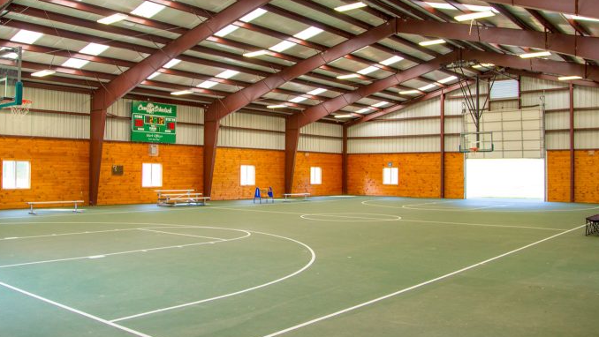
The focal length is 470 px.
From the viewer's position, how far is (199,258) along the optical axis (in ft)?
35.8

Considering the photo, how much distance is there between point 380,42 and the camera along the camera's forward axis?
26380 millimetres

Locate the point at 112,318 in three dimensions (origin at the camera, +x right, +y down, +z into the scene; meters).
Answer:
(-2.59, 2.09, 6.44)

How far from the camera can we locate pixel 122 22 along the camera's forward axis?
65.1 feet

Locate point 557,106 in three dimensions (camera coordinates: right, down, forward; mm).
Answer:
(17659, -4256, 33265)

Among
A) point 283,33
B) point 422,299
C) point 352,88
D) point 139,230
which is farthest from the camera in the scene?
point 352,88

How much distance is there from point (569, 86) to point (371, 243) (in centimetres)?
2610

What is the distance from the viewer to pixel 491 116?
33894mm

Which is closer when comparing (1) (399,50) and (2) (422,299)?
(2) (422,299)

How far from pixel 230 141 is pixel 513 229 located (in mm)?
21924

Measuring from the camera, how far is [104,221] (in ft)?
61.7

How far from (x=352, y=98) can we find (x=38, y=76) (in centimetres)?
2046

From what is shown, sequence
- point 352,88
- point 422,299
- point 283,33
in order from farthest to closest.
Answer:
1. point 352,88
2. point 283,33
3. point 422,299

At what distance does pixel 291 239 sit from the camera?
47.1 feet

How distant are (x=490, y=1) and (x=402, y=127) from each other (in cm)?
2639

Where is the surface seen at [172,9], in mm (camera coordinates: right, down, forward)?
(-5272, -6612, 19526)

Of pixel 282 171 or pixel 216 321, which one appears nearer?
pixel 216 321

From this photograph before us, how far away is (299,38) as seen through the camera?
23842 millimetres

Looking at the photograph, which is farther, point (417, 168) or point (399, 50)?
point (417, 168)

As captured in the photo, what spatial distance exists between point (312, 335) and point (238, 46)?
1972cm

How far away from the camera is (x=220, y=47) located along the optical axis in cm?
2428

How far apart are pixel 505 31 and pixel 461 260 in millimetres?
13180

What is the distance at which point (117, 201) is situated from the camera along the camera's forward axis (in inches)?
1119
